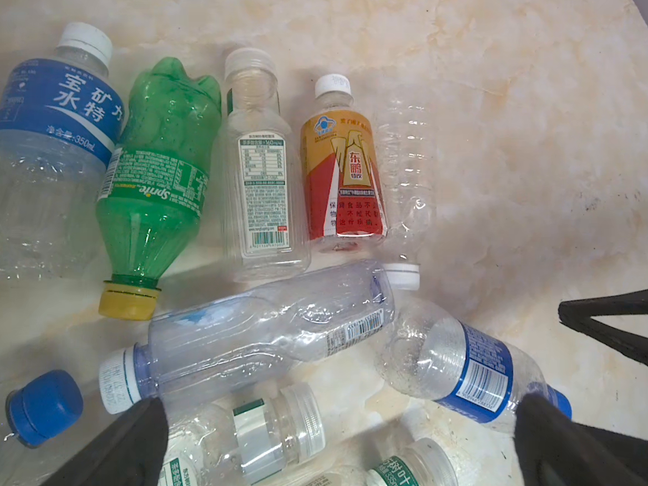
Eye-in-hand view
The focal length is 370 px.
Input: If the goal is to get the green bottle at (x=151, y=197) farther from the photo's vertical midline, should I tap its left or right side?
Output: right
Input: For someone standing behind the camera and looking the same way, is the green bottle at (x=151, y=197) to their right or left?
Output: left
Input: If you push the blue-labelled bottle at (x=59, y=120) sideways from its left side, as seen from the camera, does it move toward the gripper or away from the gripper?
Output: toward the gripper
Input: Camera's-eye view: which sideways move, right or left, would carry the gripper clear of the blue-labelled bottle at (x=59, y=120)?
Output: right
